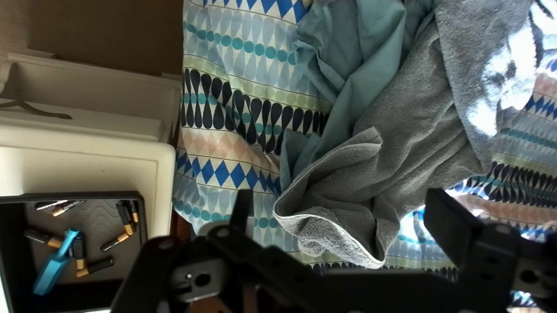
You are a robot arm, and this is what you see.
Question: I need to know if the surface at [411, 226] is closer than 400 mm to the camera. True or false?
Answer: false

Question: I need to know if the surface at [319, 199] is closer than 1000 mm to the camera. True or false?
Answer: true

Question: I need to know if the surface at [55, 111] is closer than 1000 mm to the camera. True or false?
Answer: true

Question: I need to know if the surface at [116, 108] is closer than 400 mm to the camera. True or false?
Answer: false

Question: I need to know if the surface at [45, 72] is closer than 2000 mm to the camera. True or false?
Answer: true

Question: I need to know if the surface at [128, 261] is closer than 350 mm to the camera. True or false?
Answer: false

